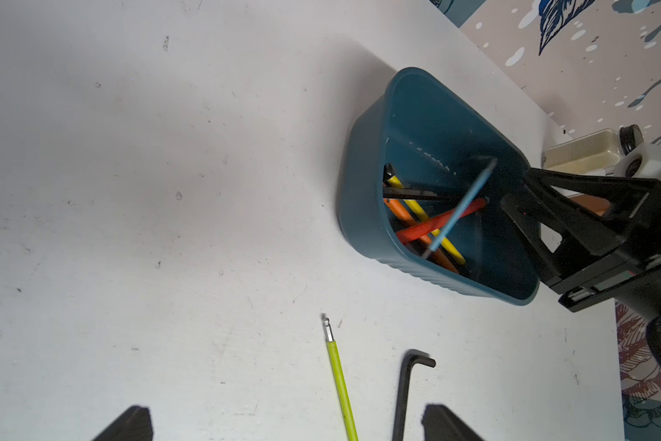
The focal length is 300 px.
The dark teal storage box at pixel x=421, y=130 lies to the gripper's right.
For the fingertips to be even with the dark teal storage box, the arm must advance 26.7 cm.
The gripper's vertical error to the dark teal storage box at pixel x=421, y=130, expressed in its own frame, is 5.1 cm up.
